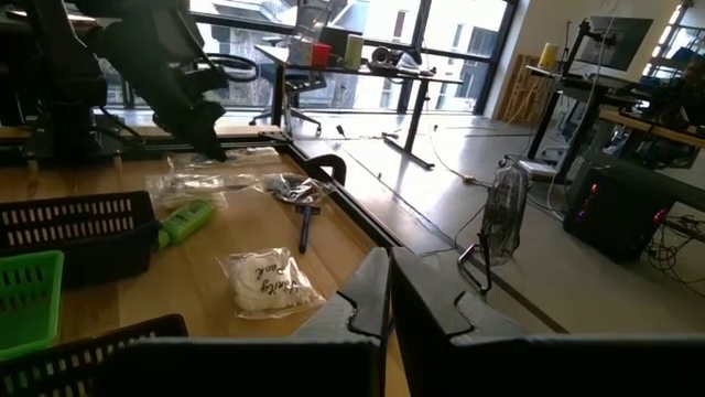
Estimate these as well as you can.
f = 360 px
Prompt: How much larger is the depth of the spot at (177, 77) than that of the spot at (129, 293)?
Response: 0.09 m

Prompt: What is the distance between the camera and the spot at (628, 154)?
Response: 2.78 m

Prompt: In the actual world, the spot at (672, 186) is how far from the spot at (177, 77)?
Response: 2.95 m

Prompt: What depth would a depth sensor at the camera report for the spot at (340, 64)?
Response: 2.42 m

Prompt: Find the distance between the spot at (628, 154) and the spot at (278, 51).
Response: 2.81 m

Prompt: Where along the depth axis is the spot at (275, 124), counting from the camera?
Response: 2.70 m

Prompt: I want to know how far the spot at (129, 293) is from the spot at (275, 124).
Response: 2.46 m

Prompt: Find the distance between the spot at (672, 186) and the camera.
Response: 2.31 m

